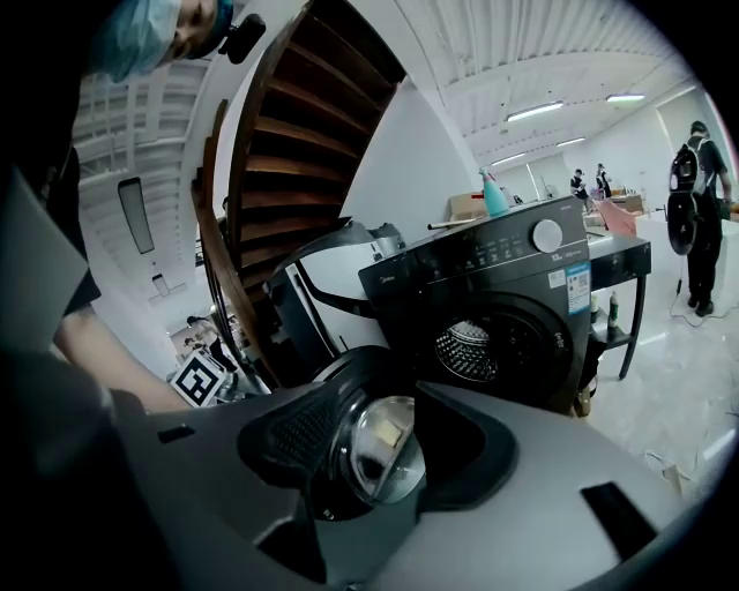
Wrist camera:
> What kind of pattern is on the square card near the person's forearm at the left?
It has a blocky black-and-white pattern like a fiducial marker.
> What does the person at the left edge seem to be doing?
They seem to be handling or recording with a camera-fitted gripper near a washing machine.
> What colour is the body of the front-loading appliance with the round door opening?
It is dark grey, close to black.
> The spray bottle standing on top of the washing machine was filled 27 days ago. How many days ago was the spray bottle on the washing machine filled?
It was filled 27 days ago.
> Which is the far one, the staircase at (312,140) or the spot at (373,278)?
The staircase at (312,140).
